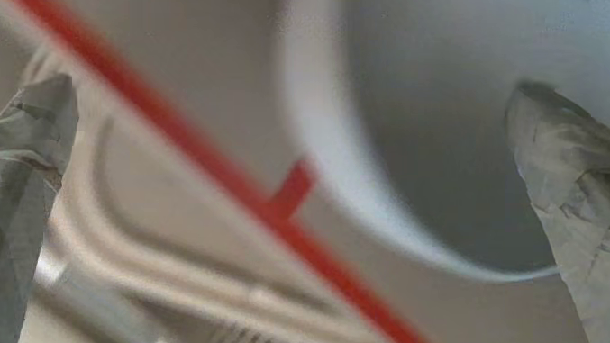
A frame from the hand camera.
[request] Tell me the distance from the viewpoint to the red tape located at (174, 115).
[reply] about 17.5 centimetres
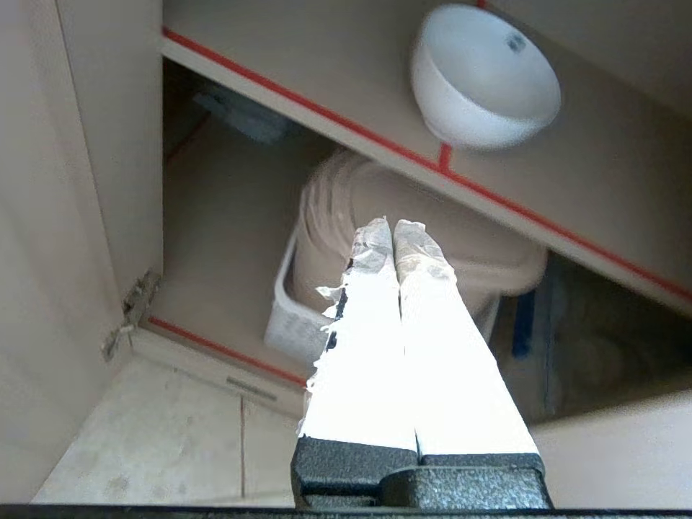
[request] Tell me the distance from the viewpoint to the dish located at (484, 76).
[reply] about 39.8 centimetres
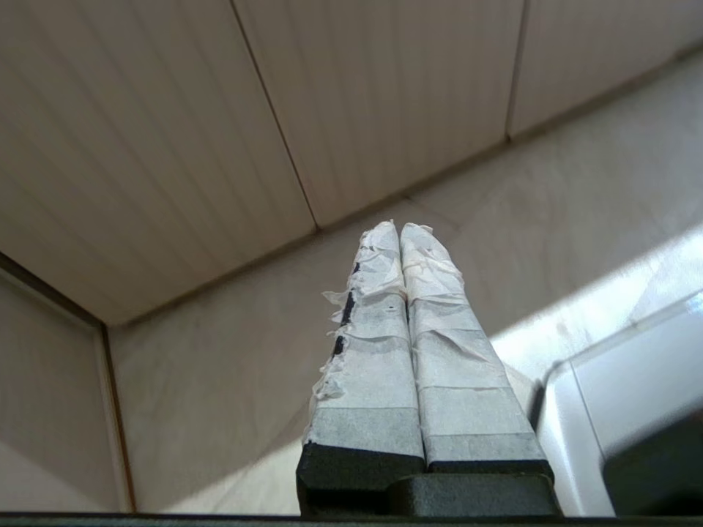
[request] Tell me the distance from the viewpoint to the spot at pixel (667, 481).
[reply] about 43.8 centimetres
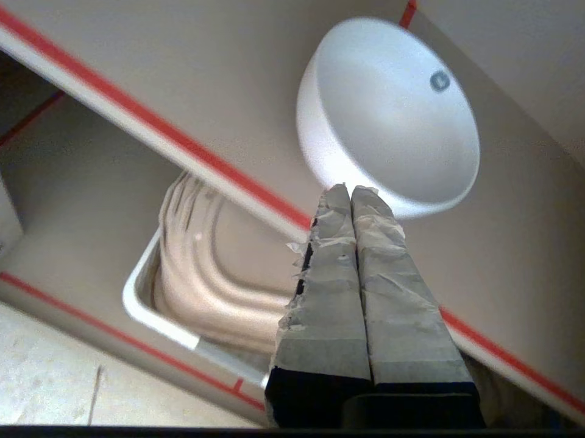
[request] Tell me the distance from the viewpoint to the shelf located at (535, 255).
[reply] about 34.3 centimetres
